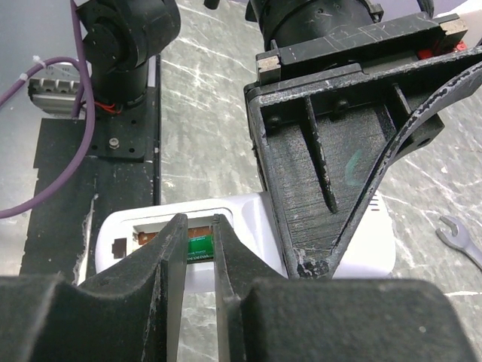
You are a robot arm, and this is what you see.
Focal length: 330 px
Prompt: Need depth of the green battery from the camera.
a) 244 mm
b) 149 mm
Response: b

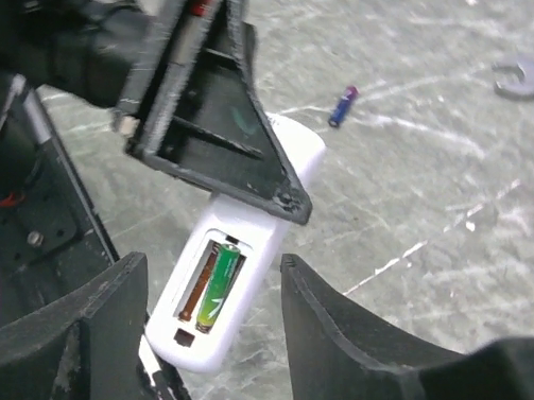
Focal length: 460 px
Prompt: Need depth of the dark blue-purple battery at (350, 94) from the camera.
a) 671 mm
b) 1059 mm
c) 1669 mm
d) 426 mm
Response: d

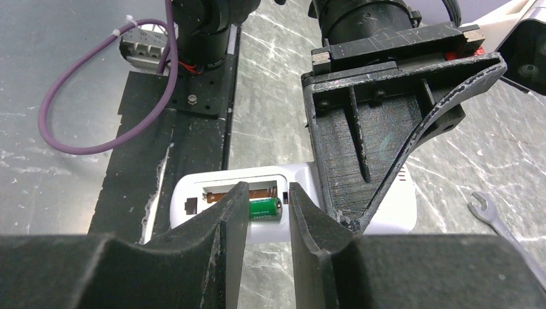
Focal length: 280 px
Prompt: Need depth of the green battery from the camera.
a) 83 mm
b) 152 mm
Response: b

